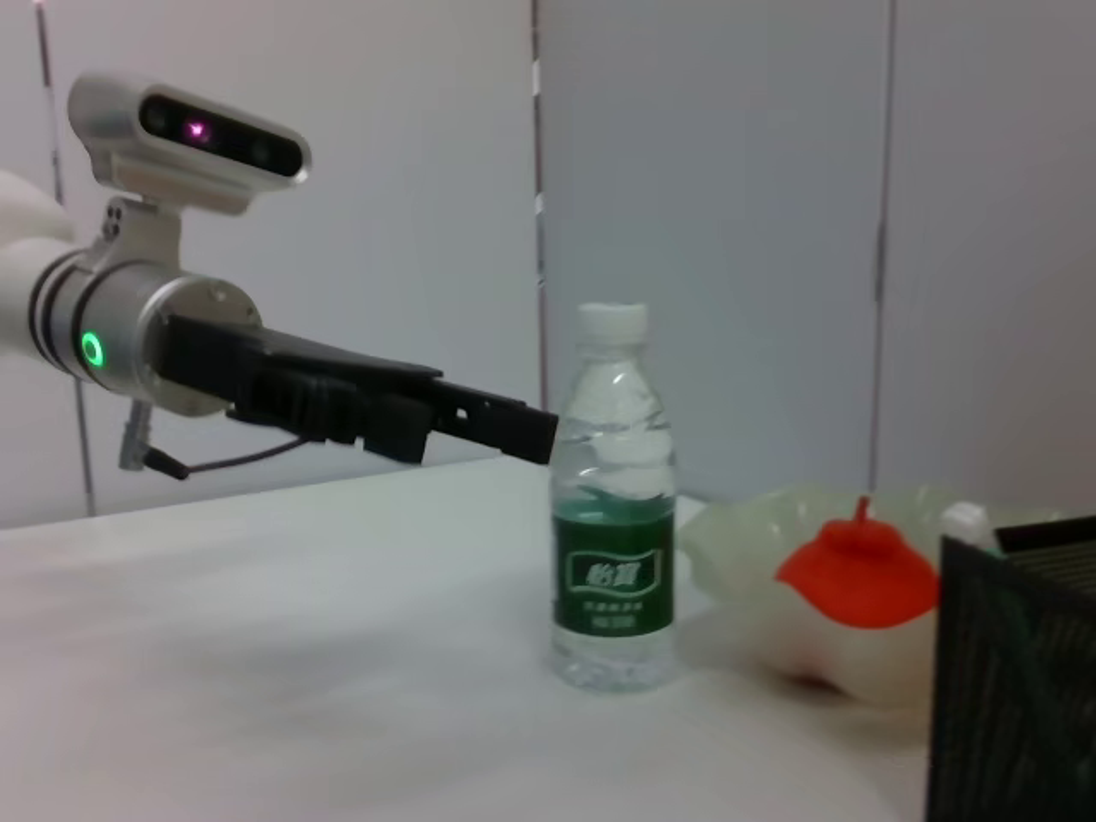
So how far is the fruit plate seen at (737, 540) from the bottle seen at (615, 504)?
Approximately 13.5 cm.
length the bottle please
Approximately 17.8 cm.
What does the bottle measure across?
Approximately 5.8 cm.
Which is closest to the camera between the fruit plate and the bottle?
The bottle.
